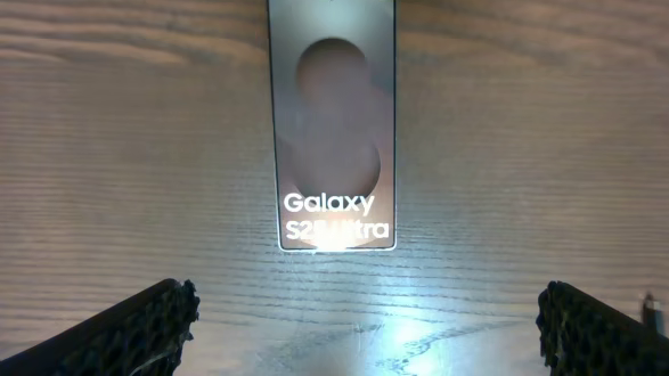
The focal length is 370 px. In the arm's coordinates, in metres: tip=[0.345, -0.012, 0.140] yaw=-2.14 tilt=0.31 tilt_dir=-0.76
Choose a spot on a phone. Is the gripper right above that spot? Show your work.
Phone: pixel (331, 22)
Going straight down, the gripper lands at: (353, 189)
Offset right in the picture: about -0.014 m
Offset up in the picture: about 0.102 m
Picture right, in the arm's axes = (cos(yaw), sin(yaw)) = (cos(-2.14), sin(-2.14)) = (-0.539, -0.842)
Picture up, in the arm's axes = (-sin(yaw), cos(yaw)) = (0.842, -0.539)
Move = offset right * picture right + offset up * picture up = -0.014 * (-0.539, -0.842) + 0.102 * (0.842, -0.539) = (0.093, -0.043) m
New position = tip + move = (0.345, -0.012) + (0.093, -0.043) = (0.438, -0.055) m
Length of the move = sqrt(0.093^2 + (-0.043)^2) = 0.102 m
Lined up (within 0.02 m)? 0.102 >= 0.02, so no
